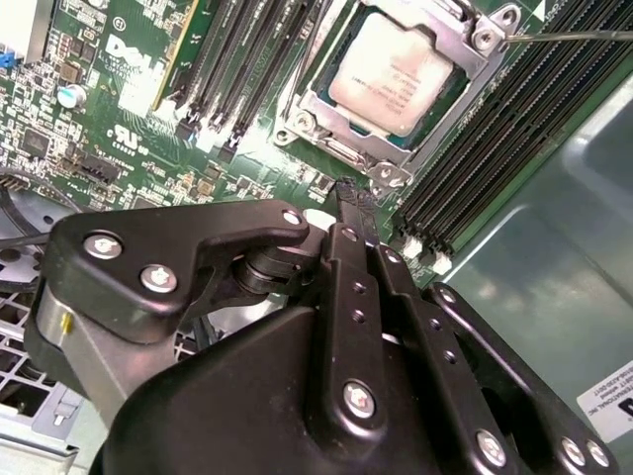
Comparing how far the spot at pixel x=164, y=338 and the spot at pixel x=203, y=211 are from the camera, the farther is the spot at pixel x=203, y=211.
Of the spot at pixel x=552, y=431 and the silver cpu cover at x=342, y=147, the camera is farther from the silver cpu cover at x=342, y=147.
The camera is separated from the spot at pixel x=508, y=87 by 0.175 m.
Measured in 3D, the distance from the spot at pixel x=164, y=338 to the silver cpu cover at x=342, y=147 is 0.136 m.
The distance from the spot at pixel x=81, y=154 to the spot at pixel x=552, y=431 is 0.215 m.
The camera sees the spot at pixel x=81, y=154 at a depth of 0.193 m.
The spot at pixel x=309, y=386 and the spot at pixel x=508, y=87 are 0.167 m apart.
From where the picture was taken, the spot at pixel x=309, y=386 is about 0.067 m away.
